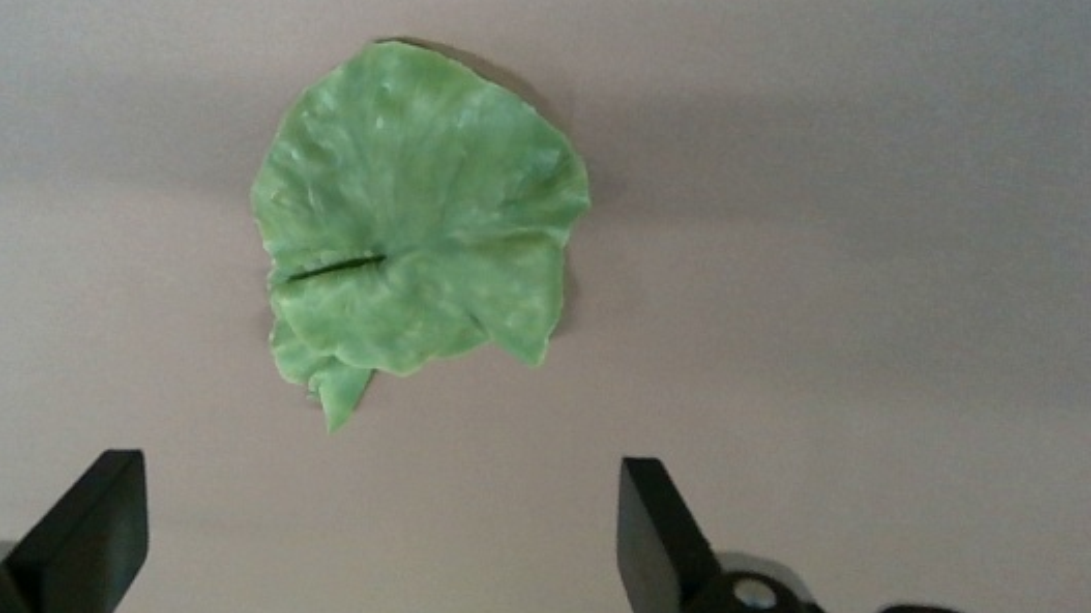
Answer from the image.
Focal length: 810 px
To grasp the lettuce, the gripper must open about 4 in.
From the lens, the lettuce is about 10 in away.
